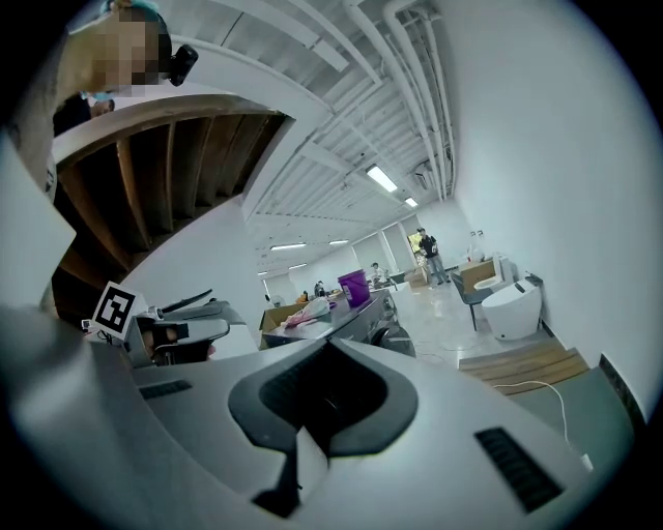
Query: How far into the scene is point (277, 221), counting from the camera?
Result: 3133 mm from the camera.
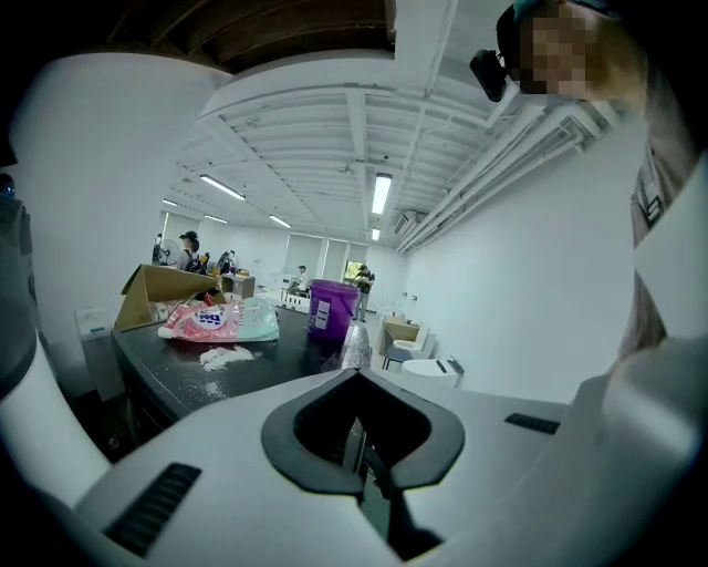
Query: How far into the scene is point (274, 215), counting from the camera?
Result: 4003 mm from the camera.
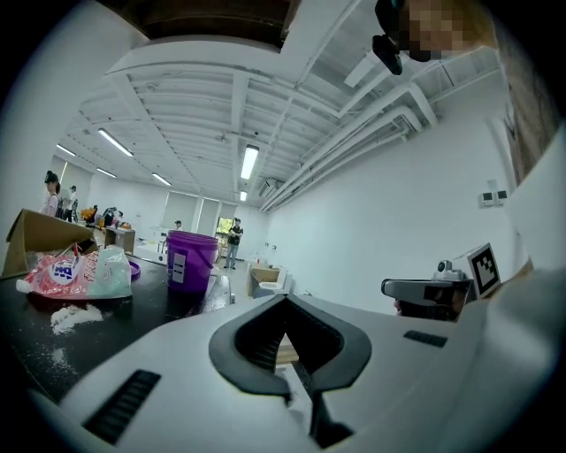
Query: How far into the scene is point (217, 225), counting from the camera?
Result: 4005 mm from the camera.
